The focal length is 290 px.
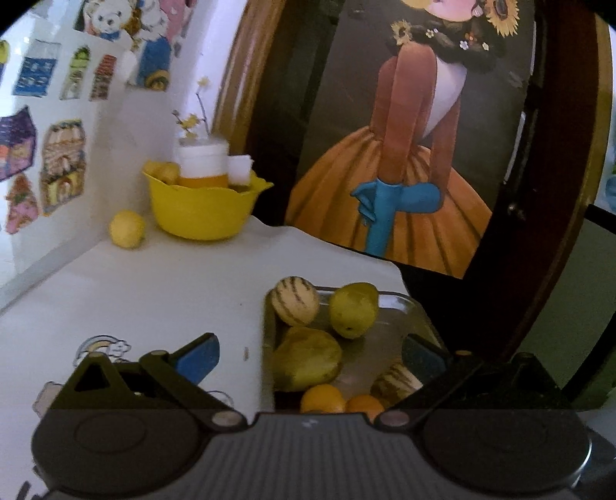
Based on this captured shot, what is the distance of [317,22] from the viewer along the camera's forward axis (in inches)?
21.72

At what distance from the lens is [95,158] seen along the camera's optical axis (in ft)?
0.91

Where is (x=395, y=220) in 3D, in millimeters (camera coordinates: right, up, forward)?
(244, 132, 781)

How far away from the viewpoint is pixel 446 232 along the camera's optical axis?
2.576 ft

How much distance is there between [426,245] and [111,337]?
0.81 metres

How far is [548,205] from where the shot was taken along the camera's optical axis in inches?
23.92

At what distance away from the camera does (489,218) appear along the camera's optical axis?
754 mm

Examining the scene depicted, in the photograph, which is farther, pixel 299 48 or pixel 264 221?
pixel 264 221

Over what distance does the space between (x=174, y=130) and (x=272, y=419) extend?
0.56 m

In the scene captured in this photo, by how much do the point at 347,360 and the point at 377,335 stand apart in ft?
0.20

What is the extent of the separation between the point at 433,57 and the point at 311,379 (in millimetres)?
820

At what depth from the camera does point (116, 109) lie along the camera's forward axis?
0.28 meters

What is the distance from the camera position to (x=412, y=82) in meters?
0.61

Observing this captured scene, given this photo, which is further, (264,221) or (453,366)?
(264,221)

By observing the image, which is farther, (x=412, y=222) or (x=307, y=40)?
(x=412, y=222)

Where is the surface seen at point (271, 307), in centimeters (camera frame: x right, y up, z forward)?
(-4.4, -4.5, 31.6)

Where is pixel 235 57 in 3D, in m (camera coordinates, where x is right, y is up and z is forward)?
(-0.145, 0.406, 0.427)

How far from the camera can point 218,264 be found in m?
0.39

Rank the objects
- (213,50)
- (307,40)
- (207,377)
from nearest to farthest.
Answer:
(207,377), (213,50), (307,40)

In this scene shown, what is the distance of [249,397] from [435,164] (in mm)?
741

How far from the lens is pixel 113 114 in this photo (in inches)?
10.94

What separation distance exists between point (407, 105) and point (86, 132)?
717 millimetres

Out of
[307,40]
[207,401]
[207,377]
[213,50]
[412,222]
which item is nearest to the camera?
[207,401]
